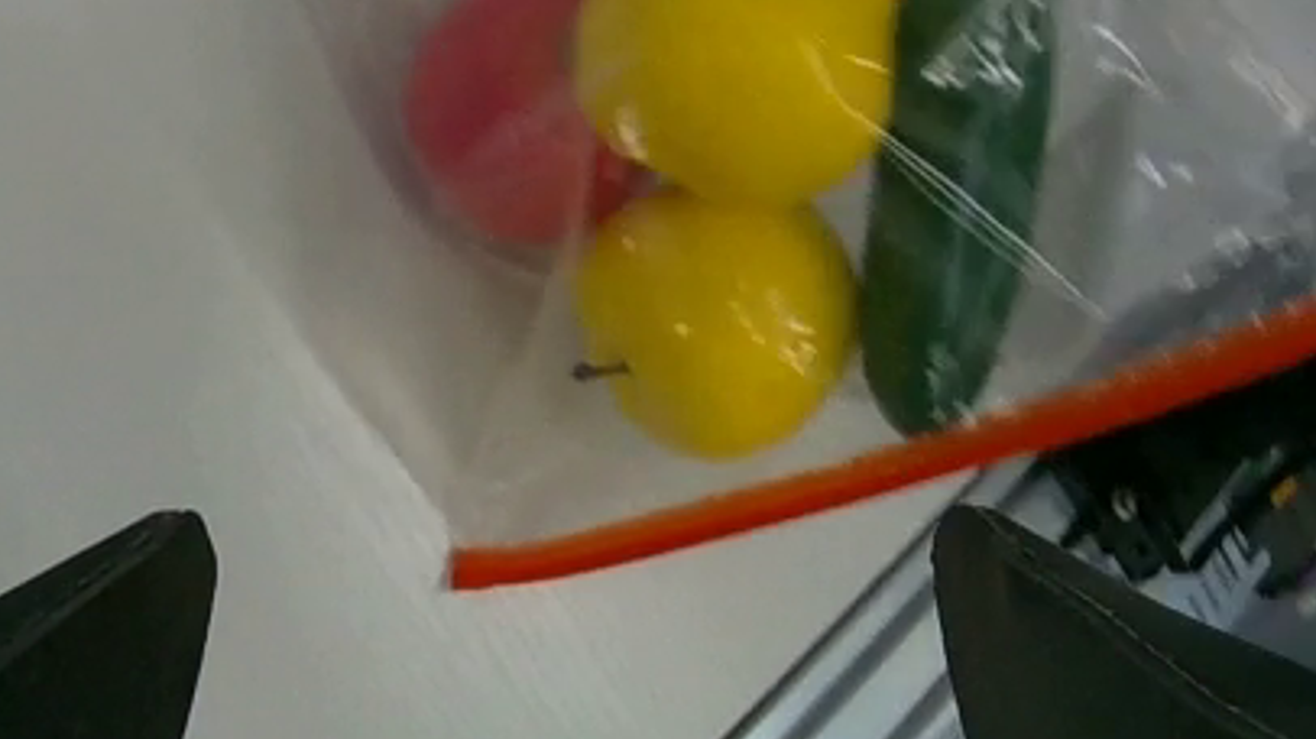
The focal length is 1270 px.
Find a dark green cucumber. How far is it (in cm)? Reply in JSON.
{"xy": [957, 166], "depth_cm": 31.3}
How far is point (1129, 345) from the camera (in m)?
0.320
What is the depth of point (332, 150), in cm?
38.1
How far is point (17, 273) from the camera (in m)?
0.333
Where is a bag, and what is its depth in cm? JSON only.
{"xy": [792, 192], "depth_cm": 32.2}
